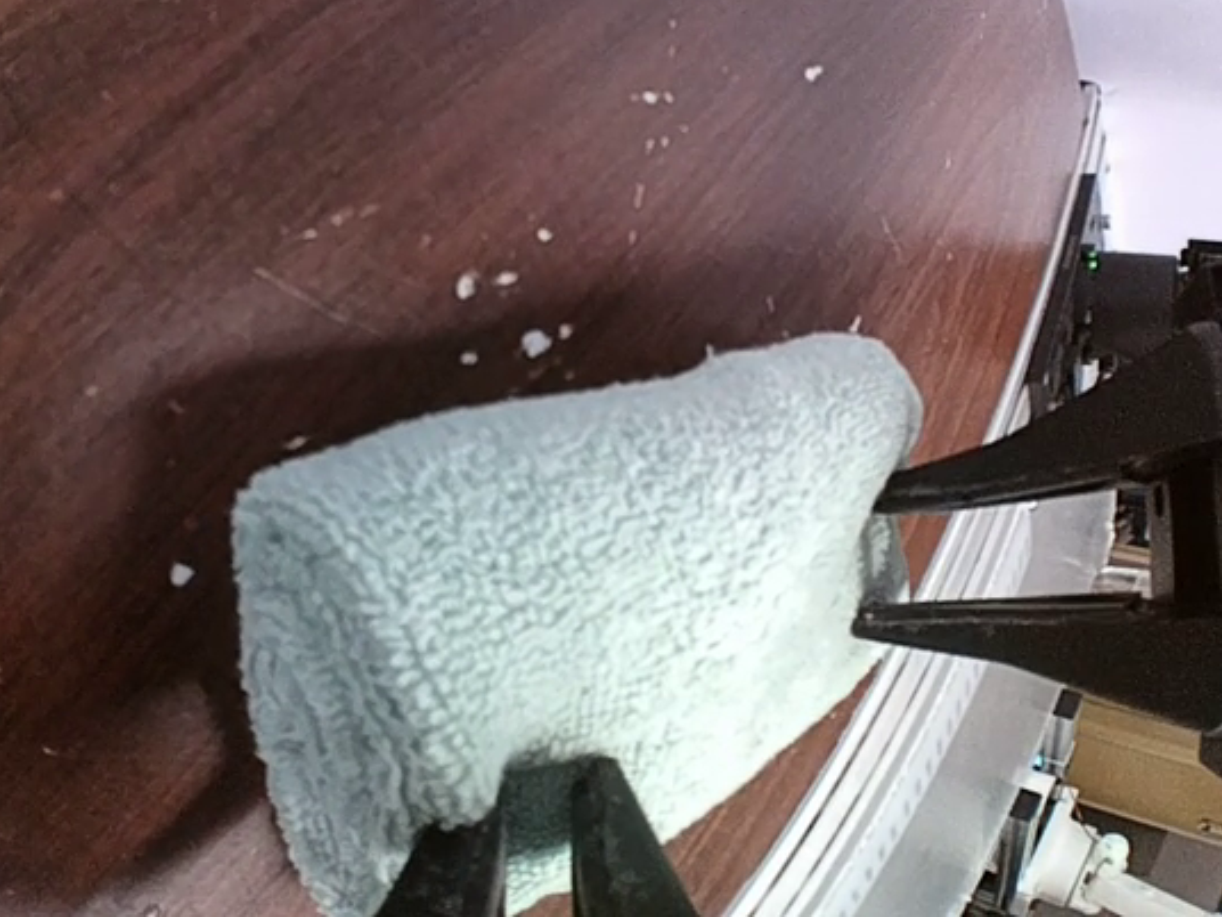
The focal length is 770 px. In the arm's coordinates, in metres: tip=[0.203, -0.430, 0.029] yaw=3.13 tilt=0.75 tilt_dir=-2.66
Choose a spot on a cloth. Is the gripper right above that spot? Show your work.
Cloth: pixel (628, 573)
Going straight down, the gripper lands at: (436, 719)
Gap right in the image ~ 0.003 m
Gap up in the image ~ 0.034 m
Image right, in the arm's axes = (cos(yaw), sin(yaw)) = (cos(3.13), sin(3.13)) = (-1.000, 0.012)
Image up, in the arm's axes = (-sin(yaw), cos(yaw)) = (-0.012, -1.000)
Move = gap right * image right + gap up * image up = 0.003 * (-1.000, 0.012) + 0.034 * (-0.012, -1.000) = (-0.003, -0.034) m
Goal = tip + move = (0.203, -0.430) + (-0.003, -0.034) = (0.200, -0.464) m
Distance to move = sqrt((-0.003)**2 + (-0.034)**2) = 0.034 m
Lined up (within 0.02 m)? 0.034 >= 0.02, so no
